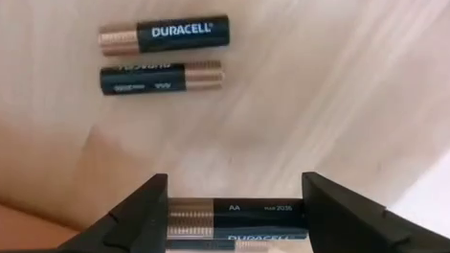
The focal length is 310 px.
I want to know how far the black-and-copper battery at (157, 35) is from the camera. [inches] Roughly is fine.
I'd estimate 4 inches.
